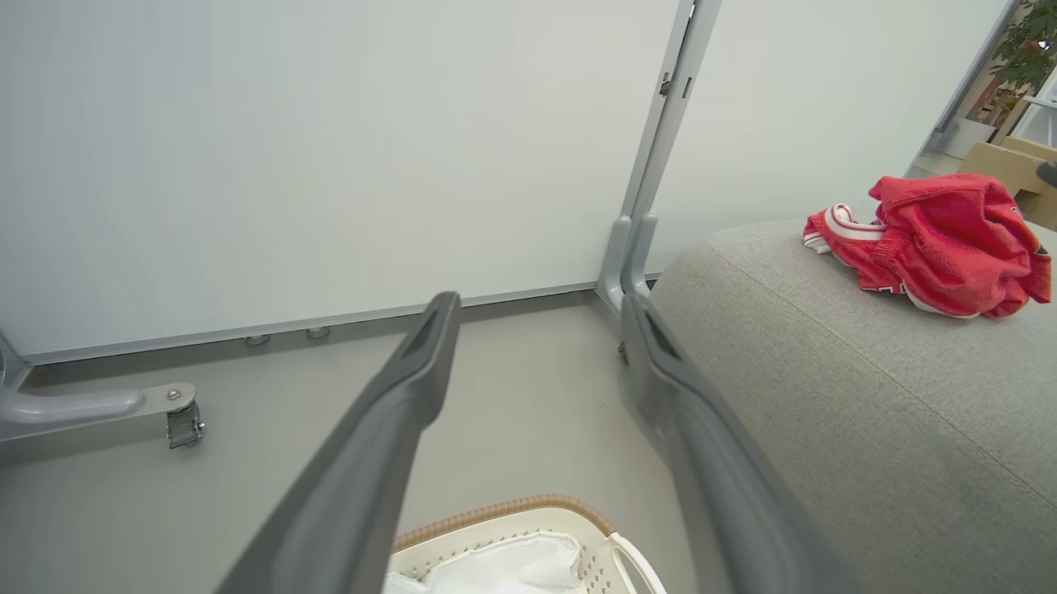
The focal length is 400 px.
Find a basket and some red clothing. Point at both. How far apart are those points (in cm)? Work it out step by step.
Basket: pixel (545, 512), depth ≈ 40.5 cm
Red clothing: pixel (948, 250), depth ≈ 37.4 cm
Gap across the image ≈ 47.4 cm
Depth gap = 40.5 - 37.4 = 3.1 cm
Distance = √(gap across the image² + depth gap²) = √(47.4² + 3.1²) = 47.5 cm
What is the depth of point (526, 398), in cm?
69.1
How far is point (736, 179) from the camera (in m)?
0.886
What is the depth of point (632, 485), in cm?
59.0
